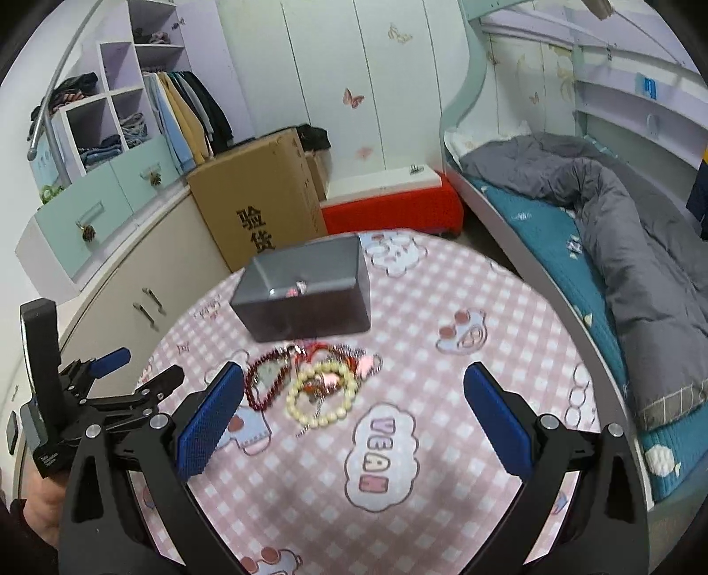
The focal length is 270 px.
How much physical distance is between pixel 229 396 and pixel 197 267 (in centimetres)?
107.4

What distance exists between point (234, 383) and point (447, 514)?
18.1 cm

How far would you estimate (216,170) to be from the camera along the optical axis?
885mm

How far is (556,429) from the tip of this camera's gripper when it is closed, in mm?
94

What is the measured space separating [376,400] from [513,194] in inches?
45.12

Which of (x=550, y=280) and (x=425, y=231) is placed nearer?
(x=550, y=280)

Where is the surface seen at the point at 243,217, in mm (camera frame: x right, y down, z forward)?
(-453, -291, 1038)

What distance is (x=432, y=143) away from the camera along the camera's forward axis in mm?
1479

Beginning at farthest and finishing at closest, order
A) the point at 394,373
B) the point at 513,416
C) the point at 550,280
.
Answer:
the point at 550,280
the point at 394,373
the point at 513,416

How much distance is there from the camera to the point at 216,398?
0.271 ft

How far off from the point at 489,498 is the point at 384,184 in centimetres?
146.9

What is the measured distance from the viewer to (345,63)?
1.152 m

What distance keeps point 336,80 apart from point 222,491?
1.722m

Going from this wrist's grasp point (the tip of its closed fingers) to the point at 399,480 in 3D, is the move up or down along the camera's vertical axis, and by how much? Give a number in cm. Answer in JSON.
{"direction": "down", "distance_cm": 11.4}

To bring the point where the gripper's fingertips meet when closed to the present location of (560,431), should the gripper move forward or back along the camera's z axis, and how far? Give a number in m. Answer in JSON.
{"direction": "back", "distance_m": 0.073}

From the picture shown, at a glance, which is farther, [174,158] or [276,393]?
[174,158]

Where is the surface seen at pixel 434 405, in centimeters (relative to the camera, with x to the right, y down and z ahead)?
(7.1, 10.3, 21.7)

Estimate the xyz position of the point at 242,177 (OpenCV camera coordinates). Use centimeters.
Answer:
(-41.9, -42.1, 91.8)

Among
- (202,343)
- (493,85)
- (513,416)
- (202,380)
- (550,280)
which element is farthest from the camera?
(493,85)

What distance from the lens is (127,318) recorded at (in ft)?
1.956

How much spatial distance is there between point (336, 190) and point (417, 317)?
1.343m

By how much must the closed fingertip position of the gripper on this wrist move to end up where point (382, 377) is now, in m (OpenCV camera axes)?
(0.027, 0.048, 0.121)

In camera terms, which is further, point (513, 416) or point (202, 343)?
point (202, 343)

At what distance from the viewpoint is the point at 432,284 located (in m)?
0.325

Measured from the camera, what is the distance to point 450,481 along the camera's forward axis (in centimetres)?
16.2

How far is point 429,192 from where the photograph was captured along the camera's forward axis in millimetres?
1344

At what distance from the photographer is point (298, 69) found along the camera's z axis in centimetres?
116.0
